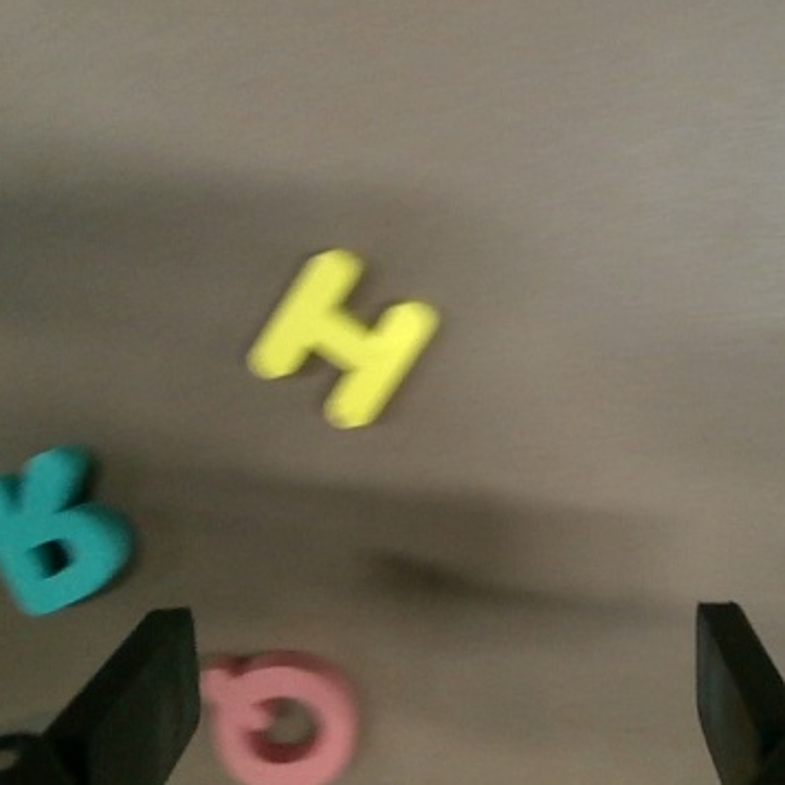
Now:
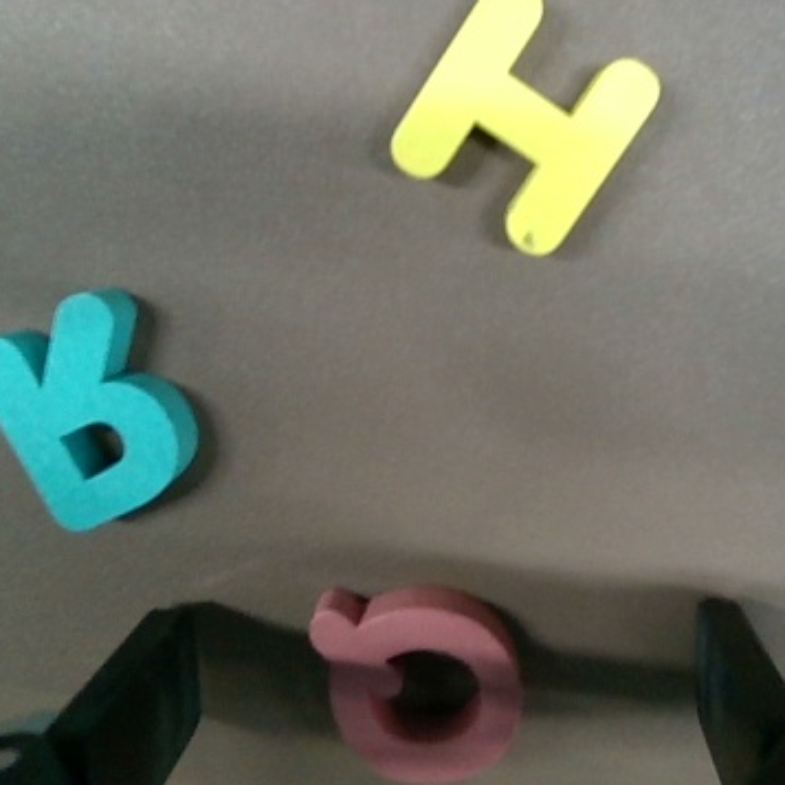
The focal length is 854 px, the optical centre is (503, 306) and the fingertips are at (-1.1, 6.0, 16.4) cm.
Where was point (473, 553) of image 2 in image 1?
[322, 627]
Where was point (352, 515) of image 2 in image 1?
[235, 601]
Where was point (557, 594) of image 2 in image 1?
[384, 657]
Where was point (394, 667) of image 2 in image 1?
[264, 709]
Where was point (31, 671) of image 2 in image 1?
[1, 717]
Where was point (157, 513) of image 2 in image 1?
[96, 602]
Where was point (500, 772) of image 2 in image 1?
out of view
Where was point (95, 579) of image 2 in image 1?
[50, 649]
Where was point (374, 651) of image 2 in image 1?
[248, 697]
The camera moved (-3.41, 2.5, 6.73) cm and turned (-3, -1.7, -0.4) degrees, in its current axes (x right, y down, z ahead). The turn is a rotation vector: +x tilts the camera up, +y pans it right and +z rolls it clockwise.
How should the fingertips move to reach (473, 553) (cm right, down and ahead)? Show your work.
Match in image 1: (322, 627)
Lens distortion: small
Corrected for the turn = (322, 627) rotated by (3, 1.7, 0.4) degrees = (349, 574)
Shift in x = 349 - 473 = -124 px
Pixels from centre = 349 - 503 = -154 px
Depth = (focal length · move right - pixels from centre · move ahead) / shift = (854 · (-3.41) - (-154) · 6.73) / (-124) = (-2912.14 - (-1036.42)) / (-124) = -1875.72 / (-124) = 15.1 cm
Right of the camera = (x - centre x) · depth / focal length = (473 - 503) · 15.1 / 854 = -0.5 cm
Down from the camera = (y - centre y) · depth / focal length = (553 - 306) · 15.1 / 854 = 4.4 cm
From the fingertips = (right, down, depth) - fingertips = (-0.5, 4.4, 15.1) - (-1.1, 6.0, 16.4) = (0.6, -1.6, -1.3) cm
Would closing now pinch that exact spot? maybe
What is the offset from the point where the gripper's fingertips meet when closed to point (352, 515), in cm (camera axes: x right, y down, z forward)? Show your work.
Match in image 1: (235, 601)
Lens distortion: small
Corrected for the turn = (235, 601) rotated by (3, 1.7, 0.4) degrees = (265, 548)
Shift in x = 265 - 352 = -87 px
Pixels from centre = 265 - 503 = -238 px
Depth = (focal length · move right - pixels from centre · move ahead) / shift = (854 · (-3.41) - (-238) · 6.73) / (-87) = (-2912.14 - (-1601.74)) / (-87) = -1310.4 / (-87) = 15.1 cm
Right of the camera = (x - centre x) · depth / focal length = (352 - 503) · 15.1 / 854 = -2.7 cm
Down from the camera = (y - centre y) · depth / focal length = (515 - 306) · 15.1 / 854 = 3.7 cm
From the fingertips = (right, down, depth) - fingertips = (-2.7, 3.7, 15.1) - (-1.1, 6.0, 16.4) = (-1.6, -2.3, -1.3) cm
Would closing now pinch that exact spot? no
